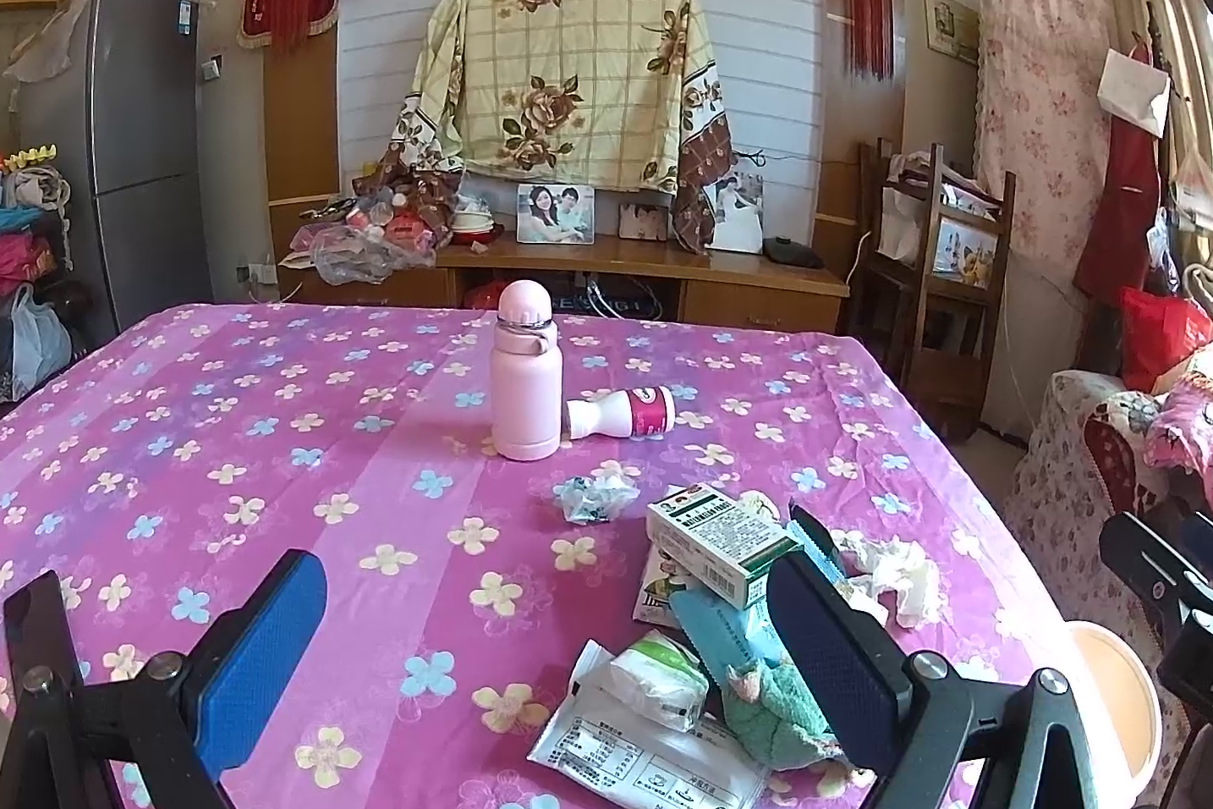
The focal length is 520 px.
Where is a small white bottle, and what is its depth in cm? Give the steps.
Pixel: (644, 410)
Endpoints: (568, 418), (674, 408)
Size in pixels = √((674 − 568)² + (418 − 408)²) = 106 px
True size ≈ 10.9 cm
Depth = focal length × true size / size in pixels = 520 × 10.9 / 106 = 53.5 cm
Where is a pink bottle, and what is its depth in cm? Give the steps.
Pixel: (527, 361)
Endpoints: (526, 280), (526, 460)
Size in pixels = 460 − 280 = 180 px
True size ≈ 17.0 cm
Depth = focal length × true size / size in pixels = 520 × 17.0 / 180 = 49.1 cm
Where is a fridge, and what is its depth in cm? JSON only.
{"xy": [123, 212], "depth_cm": 115.1}
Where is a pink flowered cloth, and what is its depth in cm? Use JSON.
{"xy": [222, 437], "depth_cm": 52.4}
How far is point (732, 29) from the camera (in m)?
1.34
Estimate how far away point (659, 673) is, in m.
0.24
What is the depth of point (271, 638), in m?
0.08
